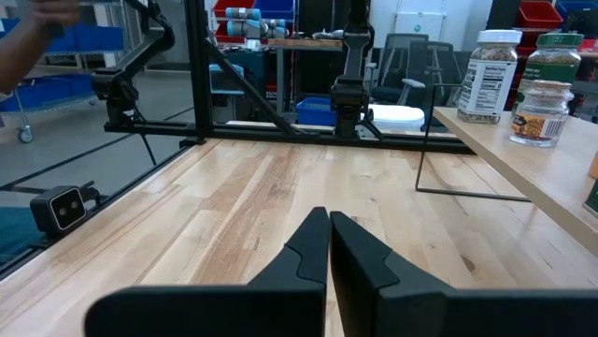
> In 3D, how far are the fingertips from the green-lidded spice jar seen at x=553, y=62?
about 43.6 centimeters
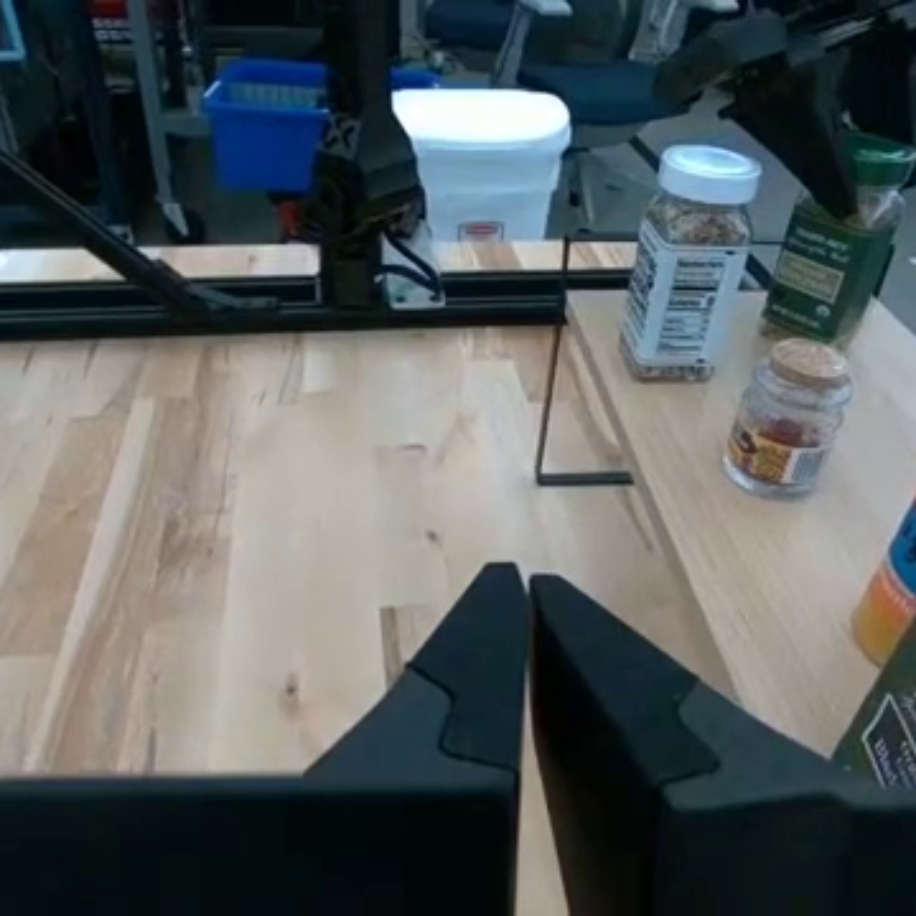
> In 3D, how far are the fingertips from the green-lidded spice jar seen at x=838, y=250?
about 38.8 centimeters
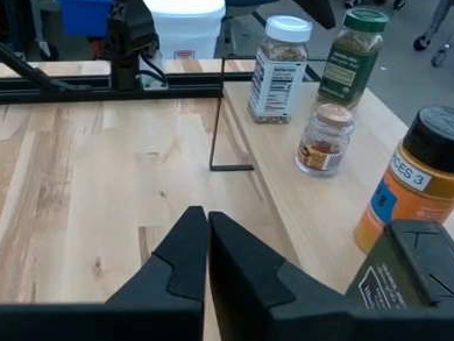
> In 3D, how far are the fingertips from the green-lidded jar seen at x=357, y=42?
about 38.9 centimeters
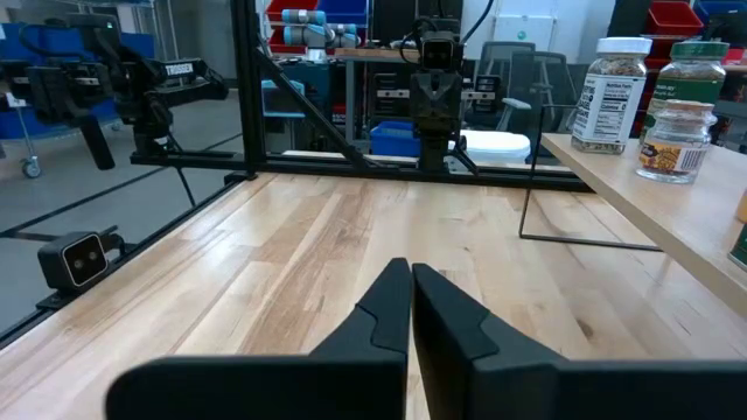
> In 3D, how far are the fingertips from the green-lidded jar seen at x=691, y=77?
about 43.5 centimeters
